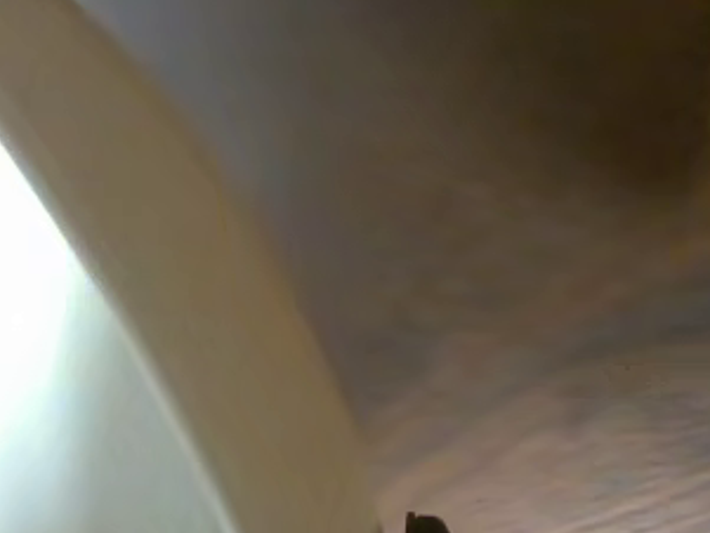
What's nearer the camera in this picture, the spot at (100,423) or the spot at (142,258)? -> the spot at (142,258)
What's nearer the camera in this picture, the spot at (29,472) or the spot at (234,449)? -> the spot at (234,449)
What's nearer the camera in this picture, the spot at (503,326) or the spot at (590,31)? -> the spot at (590,31)
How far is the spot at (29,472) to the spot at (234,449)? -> 8.6 cm
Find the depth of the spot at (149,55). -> 25.0 cm
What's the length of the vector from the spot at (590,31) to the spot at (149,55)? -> 16.6 cm
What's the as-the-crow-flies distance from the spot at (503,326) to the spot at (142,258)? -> 10.3 cm
